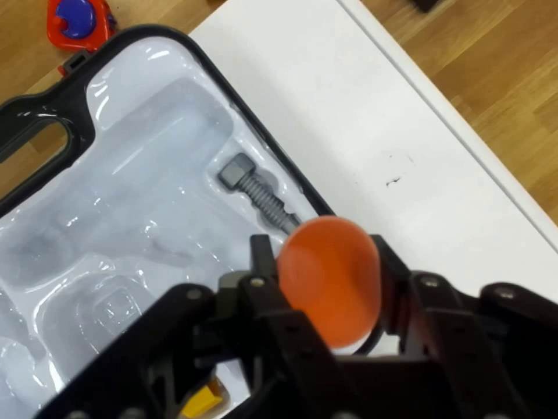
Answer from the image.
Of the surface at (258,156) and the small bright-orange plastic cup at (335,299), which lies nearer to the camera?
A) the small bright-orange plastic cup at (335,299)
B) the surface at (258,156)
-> A
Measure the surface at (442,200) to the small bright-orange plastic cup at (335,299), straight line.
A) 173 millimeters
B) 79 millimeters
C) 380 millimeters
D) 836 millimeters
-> A
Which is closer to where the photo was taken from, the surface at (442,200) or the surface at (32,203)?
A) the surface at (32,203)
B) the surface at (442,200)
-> A
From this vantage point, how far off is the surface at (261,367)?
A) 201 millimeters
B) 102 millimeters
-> B
